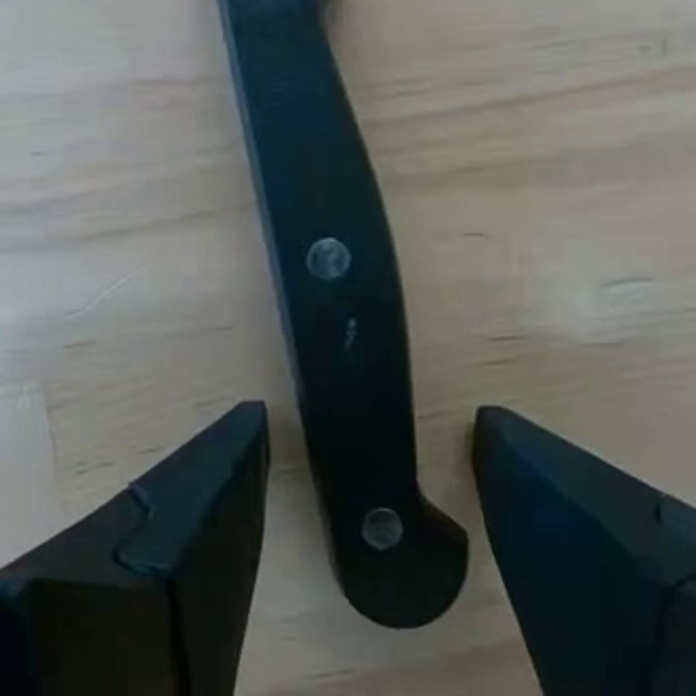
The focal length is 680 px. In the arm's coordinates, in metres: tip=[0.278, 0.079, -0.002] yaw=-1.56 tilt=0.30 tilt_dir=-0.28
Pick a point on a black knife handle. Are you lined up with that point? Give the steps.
Black knife handle: at (331, 299)
Going straight down, the gripper lands at: (365, 441)
Gap right in the picture ≈ -0.008 m
Gap up in the picture ≈ 0.023 m
Picture right, in the arm's axes = (cos(yaw), sin(yaw)) = (cos(-1.56), sin(-1.56)) = (0.011, -1.000)
Picture up, in the arm's axes = (-sin(yaw), cos(yaw)) = (1.000, 0.011)
Move = gap right × picture right + gap up × picture up = -0.008 × (0.011, -1.000) + 0.023 × (1.000, 0.011) = (0.023, 0.008) m
Goal = tip + move = (0.278, 0.079) + (0.023, 0.008) = (0.301, 0.087) m
Distance to move = √(0.023² + 0.008²) = 0.024 m
Lined up (within 0.02 m)? 0.024 ≥ 0.02, so no
